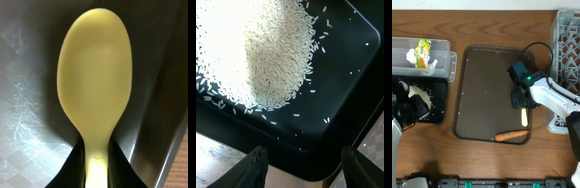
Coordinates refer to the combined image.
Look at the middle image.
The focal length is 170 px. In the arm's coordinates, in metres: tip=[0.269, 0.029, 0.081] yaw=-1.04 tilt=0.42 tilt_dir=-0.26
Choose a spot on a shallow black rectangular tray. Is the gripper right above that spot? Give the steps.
Shallow black rectangular tray: at (359, 78)
Spot straight below the gripper: (276, 112)
Gap right in the image ≈ 0.098 m
Gap up in the image ≈ 0.035 m
Image right, in the arm's axes = (cos(yaw), sin(yaw)) = (cos(-1.04), sin(-1.04)) = (0.506, -0.862)
Image up, in the arm's axes = (-sin(yaw), cos(yaw)) = (0.862, 0.506)
Move = gap right × image right + gap up × image up = 0.098 × (0.506, -0.862) + 0.035 × (0.862, 0.506) = (0.080, -0.067) m
Target = tip + move = (0.269, 0.029) + (0.080, -0.067) = (0.349, -0.038) m
Length of the move = √(0.080² + (-0.067)²) = 0.104 m
Lined up (within 0.02 m)? 0.104 ≥ 0.02, so no
